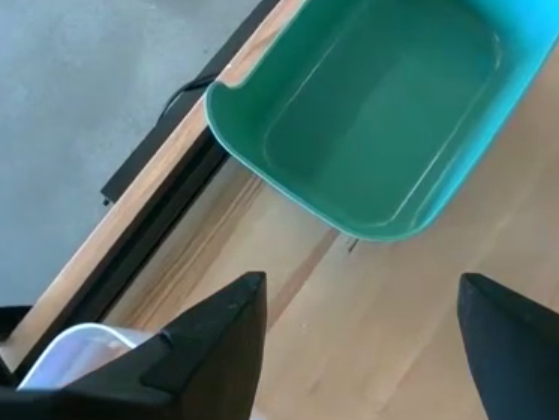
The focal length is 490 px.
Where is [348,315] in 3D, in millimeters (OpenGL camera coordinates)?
(46, -70, -317)

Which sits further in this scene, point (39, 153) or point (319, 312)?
point (39, 153)

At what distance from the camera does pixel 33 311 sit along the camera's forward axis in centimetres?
33.5

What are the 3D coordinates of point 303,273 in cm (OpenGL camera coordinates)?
(1.7, -4.3, -32.6)

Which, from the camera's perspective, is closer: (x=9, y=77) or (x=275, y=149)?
(x=275, y=149)

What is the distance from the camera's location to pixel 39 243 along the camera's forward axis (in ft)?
3.997

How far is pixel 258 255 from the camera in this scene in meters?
0.333

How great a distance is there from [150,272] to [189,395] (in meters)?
0.288

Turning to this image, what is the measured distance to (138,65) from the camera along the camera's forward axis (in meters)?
1.272

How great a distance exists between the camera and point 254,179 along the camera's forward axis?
343mm

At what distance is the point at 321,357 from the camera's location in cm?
31.4

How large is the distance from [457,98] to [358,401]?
21.5 cm

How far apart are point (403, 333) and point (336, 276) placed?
5.7 centimetres

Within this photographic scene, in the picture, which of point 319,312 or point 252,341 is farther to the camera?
point 319,312

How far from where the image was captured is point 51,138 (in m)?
1.265

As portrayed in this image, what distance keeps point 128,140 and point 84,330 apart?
1.041 meters

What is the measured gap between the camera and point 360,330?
0.314m

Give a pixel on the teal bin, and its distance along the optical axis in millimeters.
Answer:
(391, 96), 335 millimeters
